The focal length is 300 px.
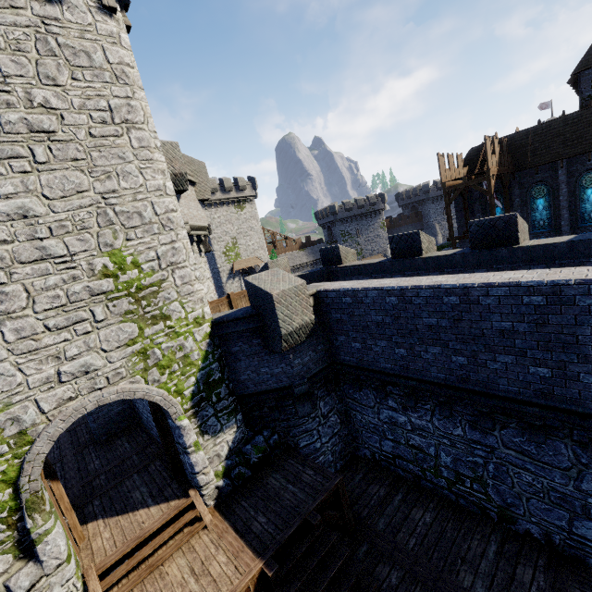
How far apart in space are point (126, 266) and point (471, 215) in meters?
30.4

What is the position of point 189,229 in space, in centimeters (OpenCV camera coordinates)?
(-453, -280, 1254)

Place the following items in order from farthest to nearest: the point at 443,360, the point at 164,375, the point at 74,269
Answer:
1. the point at 164,375
2. the point at 443,360
3. the point at 74,269

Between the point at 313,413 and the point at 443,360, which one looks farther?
the point at 313,413

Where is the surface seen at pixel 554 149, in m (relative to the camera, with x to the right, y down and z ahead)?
(20.01, -11.35, 22.91)

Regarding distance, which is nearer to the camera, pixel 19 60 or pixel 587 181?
pixel 19 60

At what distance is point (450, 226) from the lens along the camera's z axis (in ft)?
76.2

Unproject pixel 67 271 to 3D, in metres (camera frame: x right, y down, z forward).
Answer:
(-5.06, -0.54, 6.57)

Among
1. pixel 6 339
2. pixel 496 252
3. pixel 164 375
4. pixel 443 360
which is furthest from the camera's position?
pixel 496 252

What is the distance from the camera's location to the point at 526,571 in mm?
7020

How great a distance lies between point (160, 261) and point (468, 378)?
8.26 meters

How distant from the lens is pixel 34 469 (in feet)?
19.9

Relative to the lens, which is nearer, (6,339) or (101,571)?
(6,339)

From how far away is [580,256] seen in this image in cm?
795

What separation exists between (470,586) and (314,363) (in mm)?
6437

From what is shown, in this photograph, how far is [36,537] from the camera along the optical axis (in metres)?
5.99

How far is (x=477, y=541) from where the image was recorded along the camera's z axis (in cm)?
786

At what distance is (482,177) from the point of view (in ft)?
68.4

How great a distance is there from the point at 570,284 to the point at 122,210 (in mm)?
9516

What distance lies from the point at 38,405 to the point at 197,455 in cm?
396

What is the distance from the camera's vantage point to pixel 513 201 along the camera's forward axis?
25.3 metres

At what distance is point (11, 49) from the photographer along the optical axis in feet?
19.7

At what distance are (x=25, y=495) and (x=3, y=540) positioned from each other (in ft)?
2.85
